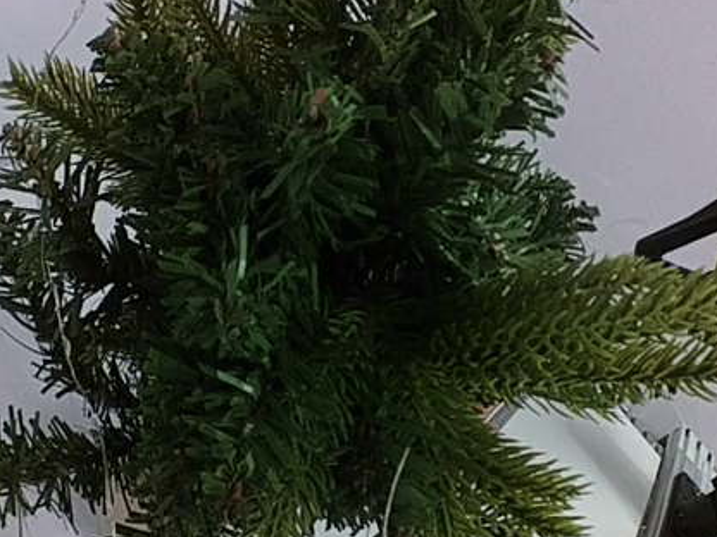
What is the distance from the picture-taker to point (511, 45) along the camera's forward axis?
0.415ft

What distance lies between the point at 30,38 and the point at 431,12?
45.1 cm

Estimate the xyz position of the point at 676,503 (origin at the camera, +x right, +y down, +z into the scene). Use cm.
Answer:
(40.3, 29.3, 62.5)

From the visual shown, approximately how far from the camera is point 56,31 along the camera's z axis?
0.448 meters

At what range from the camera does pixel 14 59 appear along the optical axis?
1.425 ft

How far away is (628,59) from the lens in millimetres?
659

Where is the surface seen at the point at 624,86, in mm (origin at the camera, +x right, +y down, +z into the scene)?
(336, -237, 674)

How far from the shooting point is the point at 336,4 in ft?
0.471

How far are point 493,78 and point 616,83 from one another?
2.156ft

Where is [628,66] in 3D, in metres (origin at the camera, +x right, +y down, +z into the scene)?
(0.338, -0.263, 0.663)

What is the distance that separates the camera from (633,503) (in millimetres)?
615

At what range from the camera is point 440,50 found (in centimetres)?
12.9

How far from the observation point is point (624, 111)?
26.91 inches

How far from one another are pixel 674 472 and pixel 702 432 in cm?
11.5

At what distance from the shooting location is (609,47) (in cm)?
66.7

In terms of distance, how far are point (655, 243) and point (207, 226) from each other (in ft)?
0.715

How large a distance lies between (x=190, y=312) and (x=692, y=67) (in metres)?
0.715
